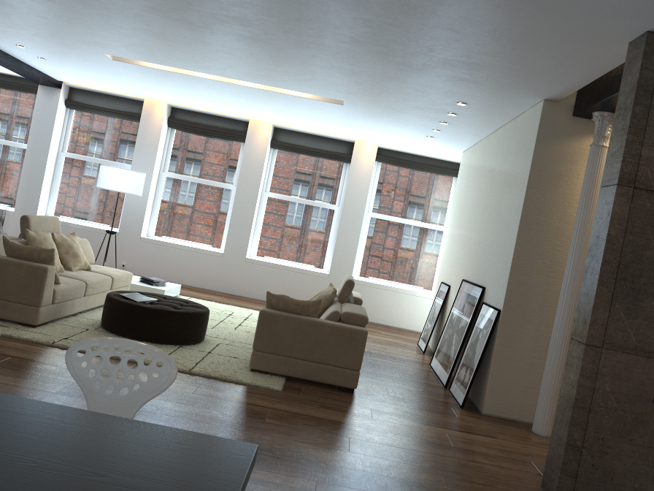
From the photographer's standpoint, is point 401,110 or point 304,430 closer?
point 304,430

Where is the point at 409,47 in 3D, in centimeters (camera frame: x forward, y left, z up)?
(524, -67, 161)

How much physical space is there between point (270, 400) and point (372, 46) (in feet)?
9.92

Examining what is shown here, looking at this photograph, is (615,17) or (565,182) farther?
(565,182)

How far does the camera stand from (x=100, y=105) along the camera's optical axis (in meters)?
11.4

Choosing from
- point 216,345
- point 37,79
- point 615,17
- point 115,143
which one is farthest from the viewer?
point 115,143

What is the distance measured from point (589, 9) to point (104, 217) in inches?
373

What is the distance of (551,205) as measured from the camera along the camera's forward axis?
6.01 meters

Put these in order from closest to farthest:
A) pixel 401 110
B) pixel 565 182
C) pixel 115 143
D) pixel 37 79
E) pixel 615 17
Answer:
pixel 615 17 → pixel 565 182 → pixel 401 110 → pixel 37 79 → pixel 115 143

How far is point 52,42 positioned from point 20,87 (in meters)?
4.07

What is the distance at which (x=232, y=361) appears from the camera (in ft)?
20.1

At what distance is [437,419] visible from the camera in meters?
5.55

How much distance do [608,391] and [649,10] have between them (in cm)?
227

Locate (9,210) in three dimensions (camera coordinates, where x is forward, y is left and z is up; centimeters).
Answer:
(1117, 545, 60)

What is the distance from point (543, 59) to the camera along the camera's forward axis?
192 inches

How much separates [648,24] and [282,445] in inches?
136

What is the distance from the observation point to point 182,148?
11451 mm

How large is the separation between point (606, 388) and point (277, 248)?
7907mm

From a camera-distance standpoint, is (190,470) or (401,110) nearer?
(190,470)

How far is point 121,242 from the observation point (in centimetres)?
1114

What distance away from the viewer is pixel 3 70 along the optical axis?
11119 mm

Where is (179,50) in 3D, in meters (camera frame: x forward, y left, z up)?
(6.94, 1.59, 2.10)

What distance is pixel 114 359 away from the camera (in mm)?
5444
